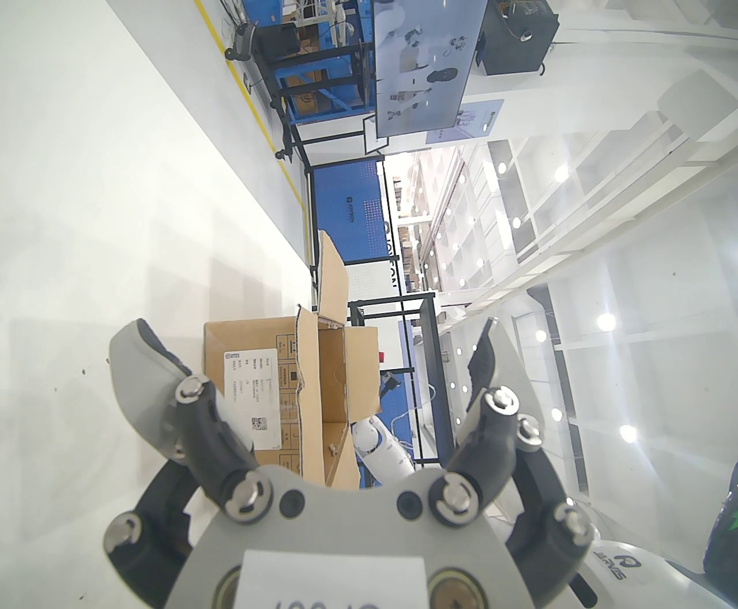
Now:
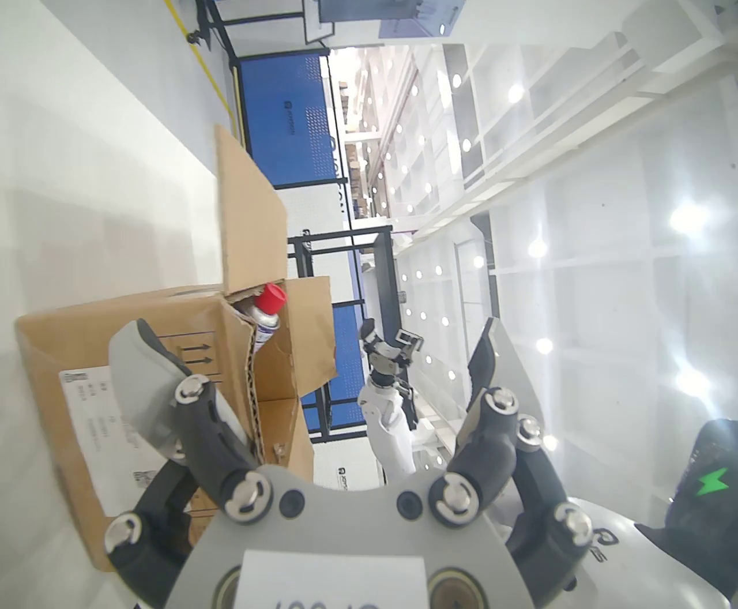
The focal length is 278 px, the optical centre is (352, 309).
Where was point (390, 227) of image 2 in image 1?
[433, 293]
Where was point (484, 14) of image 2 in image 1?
[522, 113]
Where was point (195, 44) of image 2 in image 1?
[281, 159]
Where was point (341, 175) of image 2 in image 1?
[393, 253]
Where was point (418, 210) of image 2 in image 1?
[470, 284]
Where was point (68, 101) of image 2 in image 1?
[230, 210]
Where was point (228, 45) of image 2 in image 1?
[304, 157]
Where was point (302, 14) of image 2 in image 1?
[363, 132]
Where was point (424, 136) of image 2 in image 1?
[473, 217]
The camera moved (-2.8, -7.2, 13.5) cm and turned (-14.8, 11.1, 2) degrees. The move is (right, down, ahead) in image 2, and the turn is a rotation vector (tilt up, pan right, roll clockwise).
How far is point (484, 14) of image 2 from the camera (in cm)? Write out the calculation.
Match in image 1: (522, 113)
Lens distortion: too large to triangulate
Depth ≈ 266.9 cm
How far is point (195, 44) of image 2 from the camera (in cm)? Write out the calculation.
Match in image 1: (281, 159)
Lens distortion: too large to triangulate
Depth ≈ 195.9 cm
